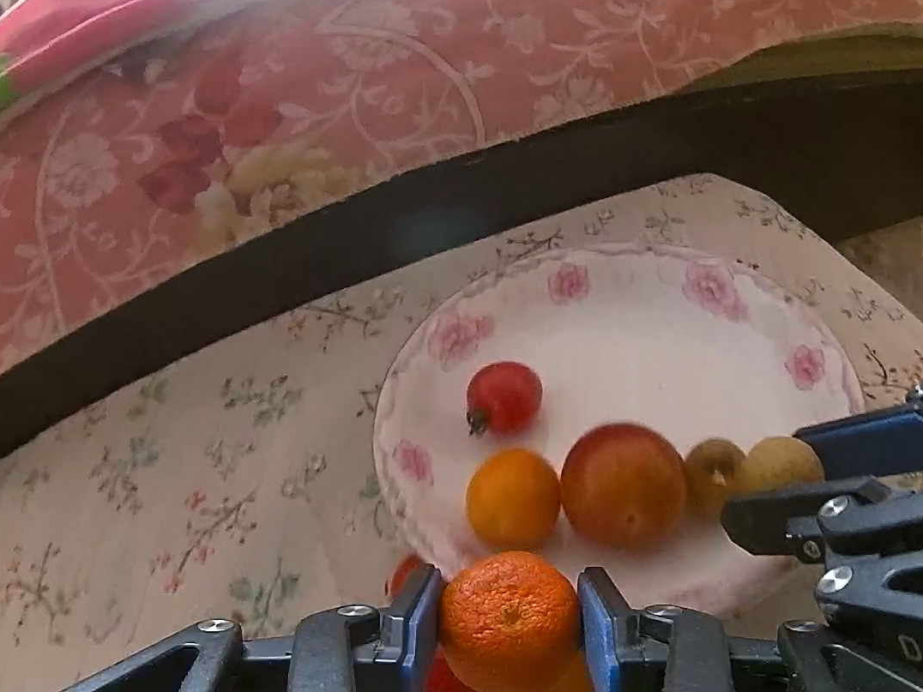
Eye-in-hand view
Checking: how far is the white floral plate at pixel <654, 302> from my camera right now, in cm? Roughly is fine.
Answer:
28 centimetres
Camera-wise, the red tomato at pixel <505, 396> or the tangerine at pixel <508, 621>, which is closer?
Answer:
the tangerine
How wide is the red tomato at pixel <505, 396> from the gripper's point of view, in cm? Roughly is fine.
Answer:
3 centimetres
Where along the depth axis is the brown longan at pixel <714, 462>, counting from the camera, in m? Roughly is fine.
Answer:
0.21 metres
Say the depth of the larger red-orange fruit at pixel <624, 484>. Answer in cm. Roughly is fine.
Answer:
20 centimetres
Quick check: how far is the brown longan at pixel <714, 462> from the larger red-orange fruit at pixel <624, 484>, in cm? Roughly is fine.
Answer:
4 centimetres
